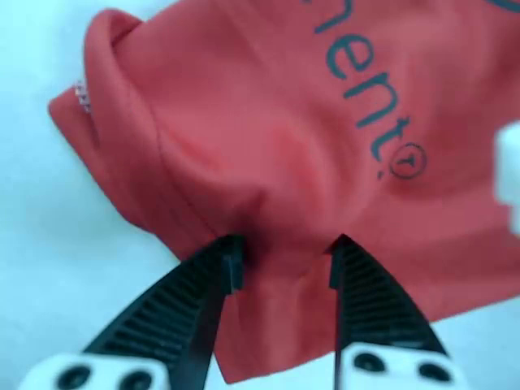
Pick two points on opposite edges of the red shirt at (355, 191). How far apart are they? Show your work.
Physical size ≈ 13.7 cm
Edges: (104, 191), (494, 191)
Apparent size = 494 - 104 = 390 px
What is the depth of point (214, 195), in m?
0.120
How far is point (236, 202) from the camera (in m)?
0.121
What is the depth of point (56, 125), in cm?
11.9
